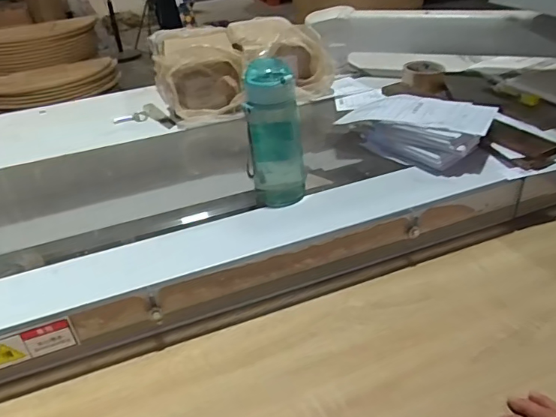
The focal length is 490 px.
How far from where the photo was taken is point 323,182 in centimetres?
84.7

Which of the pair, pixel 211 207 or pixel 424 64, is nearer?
pixel 211 207

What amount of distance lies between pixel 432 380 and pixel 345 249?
0.643 ft

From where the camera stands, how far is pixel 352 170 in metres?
0.821

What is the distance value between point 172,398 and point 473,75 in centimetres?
88.3

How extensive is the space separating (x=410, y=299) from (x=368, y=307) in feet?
0.188

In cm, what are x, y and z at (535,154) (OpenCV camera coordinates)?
(38.1, -7.9, 72.2)

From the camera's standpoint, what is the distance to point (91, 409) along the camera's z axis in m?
0.559

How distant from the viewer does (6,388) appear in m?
0.592

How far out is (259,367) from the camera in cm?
59.6

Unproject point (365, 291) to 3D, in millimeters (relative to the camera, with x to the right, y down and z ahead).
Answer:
(126, 119, 698)

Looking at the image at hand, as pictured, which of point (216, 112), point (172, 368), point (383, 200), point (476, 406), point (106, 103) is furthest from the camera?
point (106, 103)

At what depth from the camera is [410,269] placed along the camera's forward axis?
2.366 feet

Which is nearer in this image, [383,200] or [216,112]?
[383,200]

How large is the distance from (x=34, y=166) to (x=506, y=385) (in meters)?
0.790

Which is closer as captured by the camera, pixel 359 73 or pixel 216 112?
pixel 216 112

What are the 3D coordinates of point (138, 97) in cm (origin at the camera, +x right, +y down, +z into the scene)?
(-30.3, -24.0, 105.9)

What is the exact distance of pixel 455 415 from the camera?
531mm

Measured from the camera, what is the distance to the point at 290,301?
67.3 cm

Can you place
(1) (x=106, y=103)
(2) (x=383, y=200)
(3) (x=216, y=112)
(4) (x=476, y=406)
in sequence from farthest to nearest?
(1) (x=106, y=103) → (3) (x=216, y=112) → (2) (x=383, y=200) → (4) (x=476, y=406)

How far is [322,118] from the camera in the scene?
3.386ft

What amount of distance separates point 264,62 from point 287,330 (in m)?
0.354

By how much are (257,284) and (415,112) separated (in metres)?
0.372
